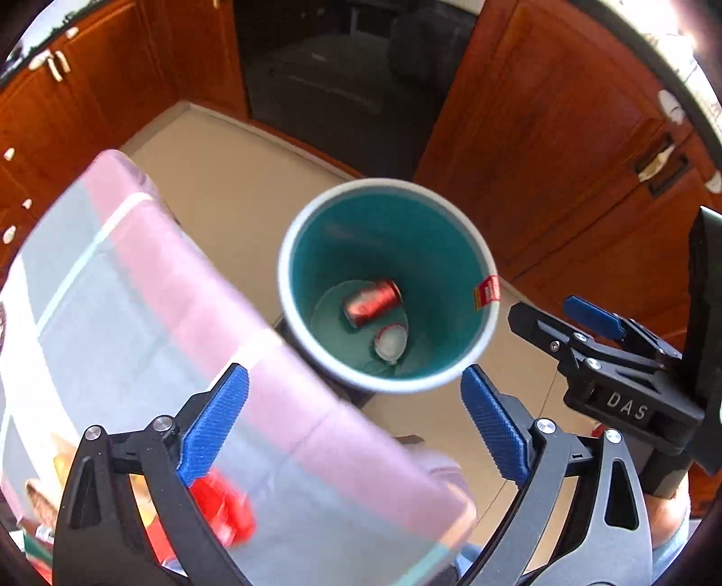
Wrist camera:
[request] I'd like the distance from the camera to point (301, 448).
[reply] Approximately 6.3 in.
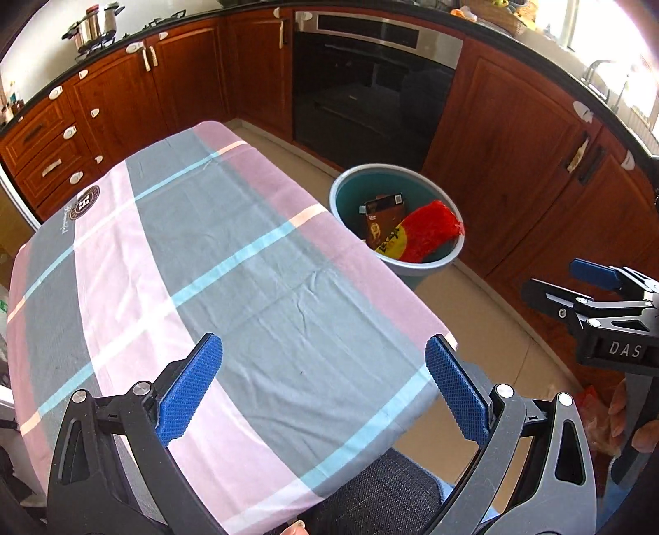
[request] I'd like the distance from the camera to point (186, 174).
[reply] Approximately 13.2 in.
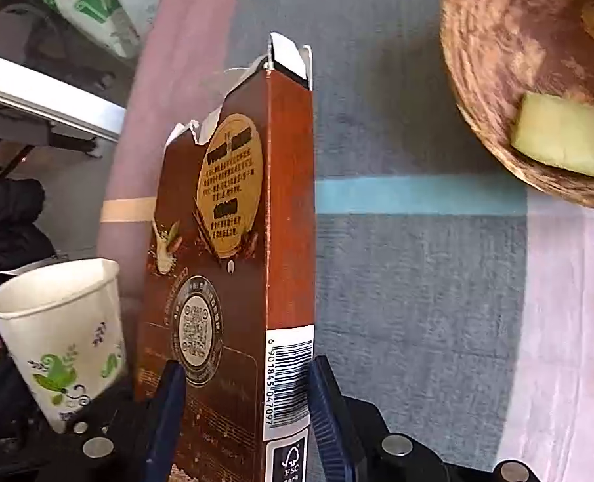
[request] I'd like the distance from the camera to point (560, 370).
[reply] Approximately 4.3 in.
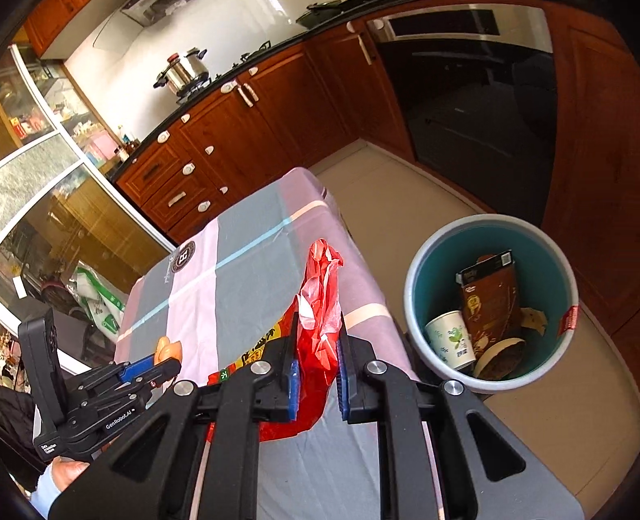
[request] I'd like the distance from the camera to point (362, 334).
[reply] Approximately 9.1 in.
